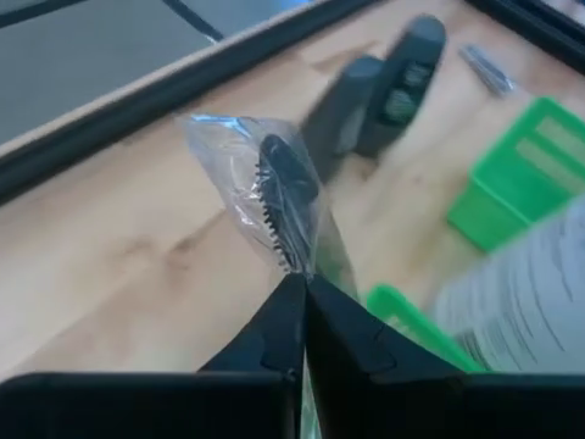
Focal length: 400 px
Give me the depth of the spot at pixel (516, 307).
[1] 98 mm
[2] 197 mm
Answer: [2] 197 mm
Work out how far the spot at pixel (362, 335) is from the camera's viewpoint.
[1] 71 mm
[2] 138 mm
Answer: [1] 71 mm
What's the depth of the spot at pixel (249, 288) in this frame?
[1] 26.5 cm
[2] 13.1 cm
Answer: [1] 26.5 cm
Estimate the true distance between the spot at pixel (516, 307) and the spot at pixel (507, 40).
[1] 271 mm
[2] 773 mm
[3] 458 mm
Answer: [3] 458 mm
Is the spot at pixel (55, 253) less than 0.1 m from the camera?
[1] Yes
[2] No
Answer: [2] No
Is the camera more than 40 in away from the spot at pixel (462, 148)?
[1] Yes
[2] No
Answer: [2] No
